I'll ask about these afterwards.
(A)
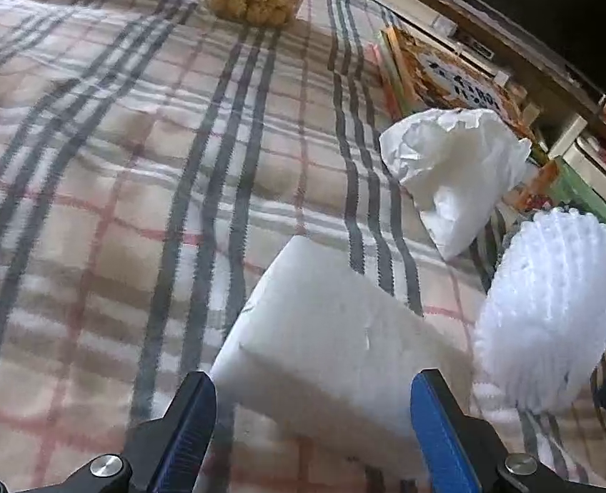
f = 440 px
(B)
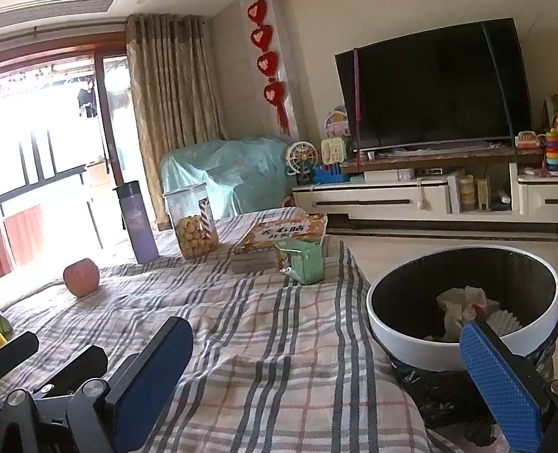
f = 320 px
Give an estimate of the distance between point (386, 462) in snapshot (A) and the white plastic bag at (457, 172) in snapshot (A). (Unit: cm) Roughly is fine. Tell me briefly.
They're about 14 cm apart.
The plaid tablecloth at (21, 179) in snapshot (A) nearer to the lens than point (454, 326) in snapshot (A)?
yes
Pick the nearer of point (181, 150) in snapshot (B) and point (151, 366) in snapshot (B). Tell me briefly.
Point (151, 366) in snapshot (B) is nearer the lens.
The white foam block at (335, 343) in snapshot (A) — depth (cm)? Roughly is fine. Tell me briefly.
Somewhere near 12 cm.
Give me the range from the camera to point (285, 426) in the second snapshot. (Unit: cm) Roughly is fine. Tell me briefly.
20 cm.
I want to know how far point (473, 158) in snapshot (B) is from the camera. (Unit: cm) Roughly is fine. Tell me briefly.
Roughly 142 cm.
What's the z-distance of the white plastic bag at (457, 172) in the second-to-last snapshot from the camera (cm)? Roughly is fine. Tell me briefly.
Depth: 20 cm.
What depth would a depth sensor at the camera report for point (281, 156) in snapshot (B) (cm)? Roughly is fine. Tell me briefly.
It's roughly 231 cm from the lens.
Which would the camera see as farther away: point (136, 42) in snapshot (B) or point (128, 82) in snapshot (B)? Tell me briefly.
Probably point (128, 82) in snapshot (B).
